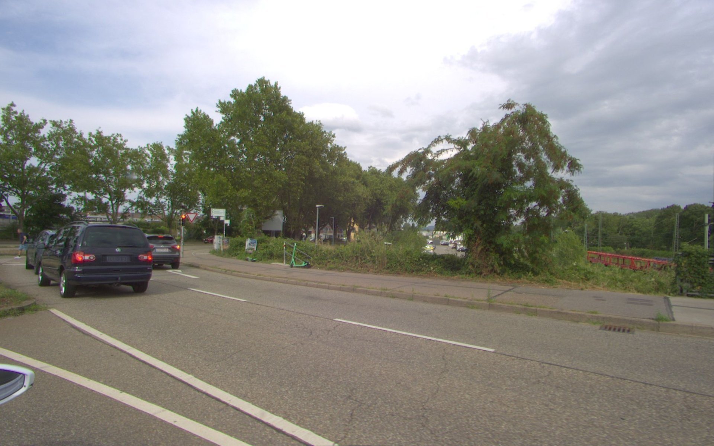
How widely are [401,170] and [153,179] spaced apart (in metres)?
53.8

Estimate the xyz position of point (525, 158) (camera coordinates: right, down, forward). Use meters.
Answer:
(5.47, -2.22, 11.88)

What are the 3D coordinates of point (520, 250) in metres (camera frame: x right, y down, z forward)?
(5.62, 0.70, 12.58)

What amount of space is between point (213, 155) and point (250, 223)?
24371 mm

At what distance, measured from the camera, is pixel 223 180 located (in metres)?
40.3

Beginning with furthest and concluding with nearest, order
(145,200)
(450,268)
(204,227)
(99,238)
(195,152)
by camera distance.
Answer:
(204,227)
(145,200)
(195,152)
(450,268)
(99,238)

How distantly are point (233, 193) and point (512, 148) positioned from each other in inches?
1509

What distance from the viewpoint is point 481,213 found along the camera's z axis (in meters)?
12.1

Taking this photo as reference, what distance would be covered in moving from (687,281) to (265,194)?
4165cm

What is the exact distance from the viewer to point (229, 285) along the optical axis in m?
11.6

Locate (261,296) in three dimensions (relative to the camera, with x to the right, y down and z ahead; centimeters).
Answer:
(-251, 167, 952)

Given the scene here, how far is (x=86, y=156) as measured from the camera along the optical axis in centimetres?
4370

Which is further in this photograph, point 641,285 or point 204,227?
point 204,227

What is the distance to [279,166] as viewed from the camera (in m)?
47.5

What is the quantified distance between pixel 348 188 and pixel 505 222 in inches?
2181

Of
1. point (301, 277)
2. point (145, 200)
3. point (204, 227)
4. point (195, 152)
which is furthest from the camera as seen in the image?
point (204, 227)

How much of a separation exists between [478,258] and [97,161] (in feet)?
190

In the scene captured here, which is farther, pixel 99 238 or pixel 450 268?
pixel 450 268

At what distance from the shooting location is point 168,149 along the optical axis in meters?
65.1

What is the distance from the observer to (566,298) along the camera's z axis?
8.97m

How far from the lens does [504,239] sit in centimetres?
1189

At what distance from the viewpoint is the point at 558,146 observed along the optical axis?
985cm

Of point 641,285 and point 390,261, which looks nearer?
point 641,285
